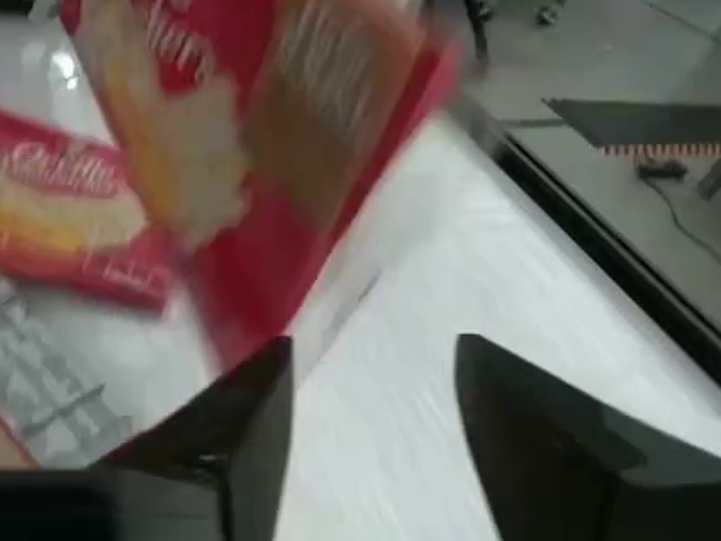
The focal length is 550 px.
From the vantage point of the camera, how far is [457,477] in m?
0.237

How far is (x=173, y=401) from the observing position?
0.224 m

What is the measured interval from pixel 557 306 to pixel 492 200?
9.8 cm

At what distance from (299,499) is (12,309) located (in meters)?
0.143

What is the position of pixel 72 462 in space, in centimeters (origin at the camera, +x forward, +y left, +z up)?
(18.1, 9.9, -6.6)

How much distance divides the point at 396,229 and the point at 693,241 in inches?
87.31

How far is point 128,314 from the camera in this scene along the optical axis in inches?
9.74

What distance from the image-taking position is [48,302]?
0.784ft

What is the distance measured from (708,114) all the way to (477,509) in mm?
3637

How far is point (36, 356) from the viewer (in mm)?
207

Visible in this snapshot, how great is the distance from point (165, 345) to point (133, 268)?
0.041m

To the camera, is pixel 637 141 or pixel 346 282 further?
pixel 637 141

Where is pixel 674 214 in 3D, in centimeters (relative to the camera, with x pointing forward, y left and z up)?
(228.2, -125.4, 22.6)

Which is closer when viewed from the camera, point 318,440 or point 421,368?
point 318,440

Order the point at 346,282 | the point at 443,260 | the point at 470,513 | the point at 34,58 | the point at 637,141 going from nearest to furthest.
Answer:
1. the point at 470,513
2. the point at 346,282
3. the point at 443,260
4. the point at 34,58
5. the point at 637,141

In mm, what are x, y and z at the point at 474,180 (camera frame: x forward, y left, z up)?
(415, -84, 67)

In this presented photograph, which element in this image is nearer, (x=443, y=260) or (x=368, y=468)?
(x=368, y=468)

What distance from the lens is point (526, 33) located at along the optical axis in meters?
3.387

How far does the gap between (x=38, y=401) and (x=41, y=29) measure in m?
0.340

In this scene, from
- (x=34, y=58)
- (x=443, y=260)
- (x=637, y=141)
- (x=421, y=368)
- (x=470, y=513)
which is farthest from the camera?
(x=637, y=141)

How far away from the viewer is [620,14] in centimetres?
420.3

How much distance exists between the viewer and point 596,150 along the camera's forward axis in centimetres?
250.4

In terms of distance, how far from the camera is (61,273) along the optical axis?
0.238m
